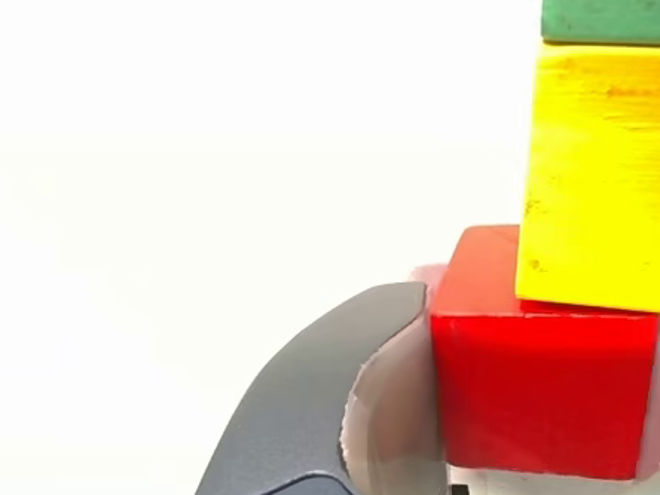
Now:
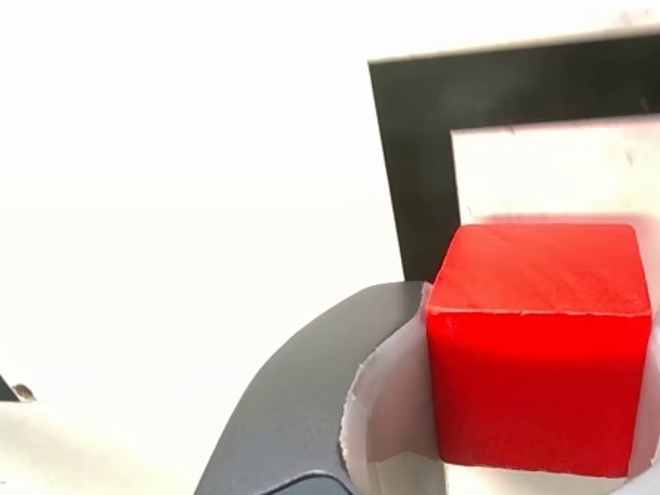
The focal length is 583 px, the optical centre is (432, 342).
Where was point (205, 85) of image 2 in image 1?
[116, 467]
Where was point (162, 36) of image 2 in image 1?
[87, 443]
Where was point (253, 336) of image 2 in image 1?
out of view
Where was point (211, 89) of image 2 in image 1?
[120, 469]
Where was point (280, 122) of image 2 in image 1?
[164, 488]
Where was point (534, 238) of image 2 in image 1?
out of view
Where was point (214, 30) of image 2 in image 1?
[117, 446]
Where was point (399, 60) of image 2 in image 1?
hidden
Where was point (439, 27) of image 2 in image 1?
hidden
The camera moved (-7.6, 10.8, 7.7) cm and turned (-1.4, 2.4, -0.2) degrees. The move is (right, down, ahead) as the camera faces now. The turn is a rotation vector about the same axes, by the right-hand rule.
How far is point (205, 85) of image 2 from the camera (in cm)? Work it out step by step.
In image 1: (116, 467)
Lens distortion: small
Without the rotation = (116, 467) rotated by (1.4, -2.4, 0.2) degrees = (85, 454)
Parallax in y = 454 - 85 = 369 px
Pixels from centre = 454 - 342 = 112 px
Depth = (focal length * move down - pixels from centre * move ahead) / parallax = (583 * 10.8 - 112 * 7.7) / 369 = (6296.4 - 862.4) / 369 = 5434 / 369 = 14.7 cm
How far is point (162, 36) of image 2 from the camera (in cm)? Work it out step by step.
In image 1: (87, 443)
Lens distortion: small
Without the rotation = (87, 443) rotated by (1.4, -2.4, 0.2) degrees = (54, 430)
Parallax in y = 430 - 36 = 394 px
Pixels from centre = 430 - 342 = 88 px
Depth = (focal length * move down - pixels from centre * move ahead) / parallax = (583 * 10.8 - 88 * 7.7) / 394 = (6296.4 - 677.6) / 394 = 5618.8 / 394 = 14.3 cm
